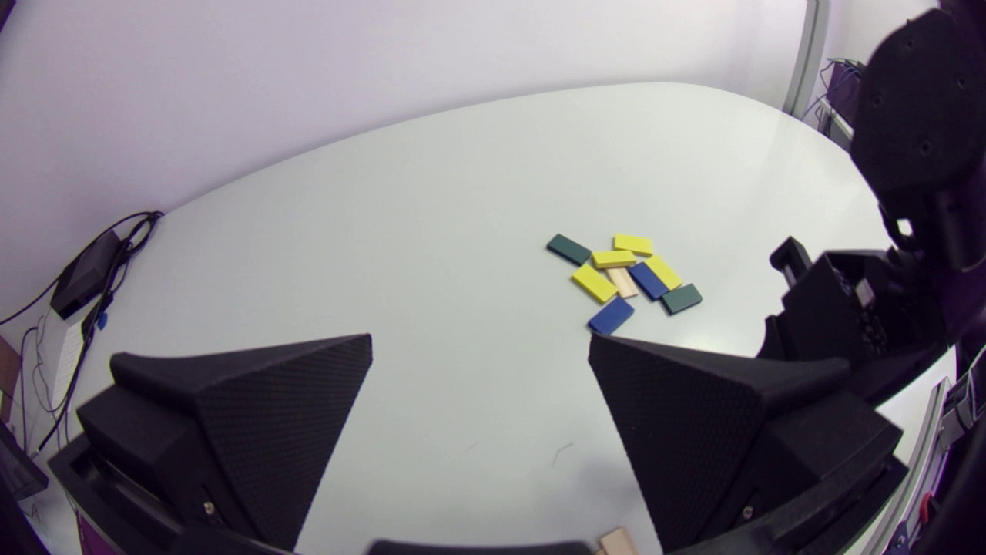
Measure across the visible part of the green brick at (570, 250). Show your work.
Actual size ≈ 4.1 cm
Endpoints: (551, 240), (587, 260)
Apparent size = sqrt((587 - 551)^2 + (260 - 240)^2) = 41 px
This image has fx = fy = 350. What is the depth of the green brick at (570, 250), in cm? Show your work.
Distance = focal length * actual size / apparent size = 350 * 4.1 / 41 = 35.0 cm
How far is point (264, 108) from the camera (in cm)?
48.1
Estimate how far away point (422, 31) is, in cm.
49.8
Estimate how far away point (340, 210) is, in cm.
42.1
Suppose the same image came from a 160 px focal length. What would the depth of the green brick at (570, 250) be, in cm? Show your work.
Distance = focal length * actual size / apparent size = 160 * 4.1 / 41 = 16.0 cm
